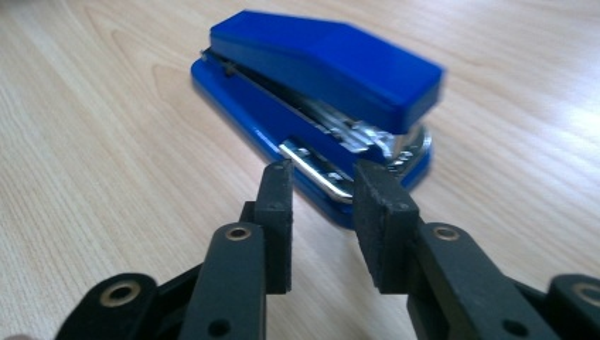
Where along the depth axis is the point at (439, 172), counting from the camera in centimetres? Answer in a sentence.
The camera's distance to the point at (439, 172) comes out to 13.7 cm.

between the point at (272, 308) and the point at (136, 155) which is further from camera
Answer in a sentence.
Of the two, the point at (272, 308) and the point at (136, 155), the farther is the point at (136, 155).

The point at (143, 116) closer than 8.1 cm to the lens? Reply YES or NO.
NO.

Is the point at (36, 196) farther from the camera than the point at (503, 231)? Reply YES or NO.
YES.

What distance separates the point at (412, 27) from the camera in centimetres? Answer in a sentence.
In this image, the depth of the point at (412, 27) is roughly 19.9 cm.

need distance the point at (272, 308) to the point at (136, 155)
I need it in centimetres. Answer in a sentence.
Going straight from the point at (272, 308) to the point at (136, 155) covers 10.2 cm.

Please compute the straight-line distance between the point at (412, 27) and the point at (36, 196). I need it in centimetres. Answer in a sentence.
The 3D distance between the point at (412, 27) and the point at (36, 196) comes to 23.1 cm.

